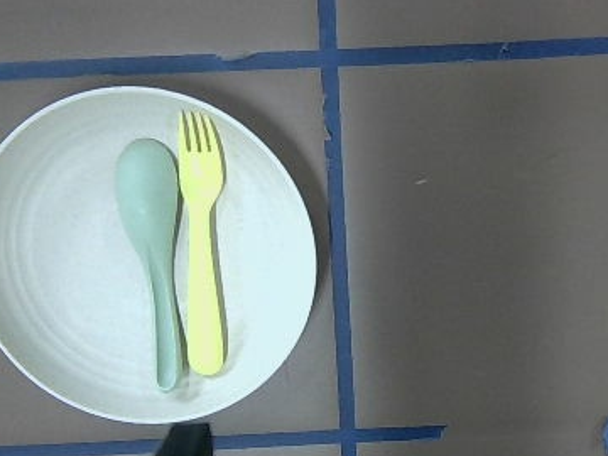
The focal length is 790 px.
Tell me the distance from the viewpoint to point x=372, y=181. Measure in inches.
18.3
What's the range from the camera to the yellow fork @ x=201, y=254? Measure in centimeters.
47.1
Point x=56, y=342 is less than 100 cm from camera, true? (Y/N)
Y
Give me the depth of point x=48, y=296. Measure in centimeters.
49.4
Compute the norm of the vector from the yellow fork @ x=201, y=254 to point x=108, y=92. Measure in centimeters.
10.3
